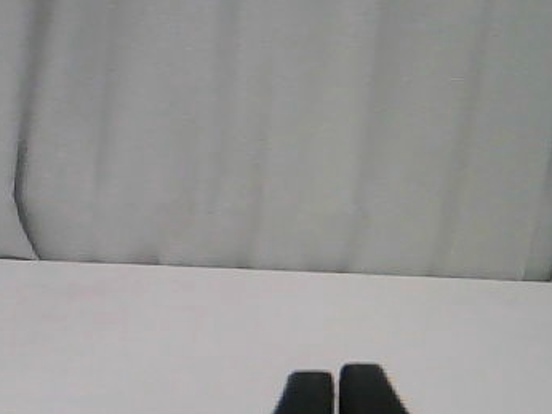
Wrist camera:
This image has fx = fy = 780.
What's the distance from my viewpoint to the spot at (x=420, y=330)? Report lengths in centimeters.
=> 60.9 cm
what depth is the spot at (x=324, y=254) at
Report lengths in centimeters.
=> 69.1 cm
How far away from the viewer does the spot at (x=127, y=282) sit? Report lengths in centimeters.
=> 66.1 cm
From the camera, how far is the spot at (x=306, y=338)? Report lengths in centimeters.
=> 59.1 cm
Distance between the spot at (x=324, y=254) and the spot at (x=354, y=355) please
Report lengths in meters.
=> 0.138 m
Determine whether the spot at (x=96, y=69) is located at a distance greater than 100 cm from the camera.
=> no
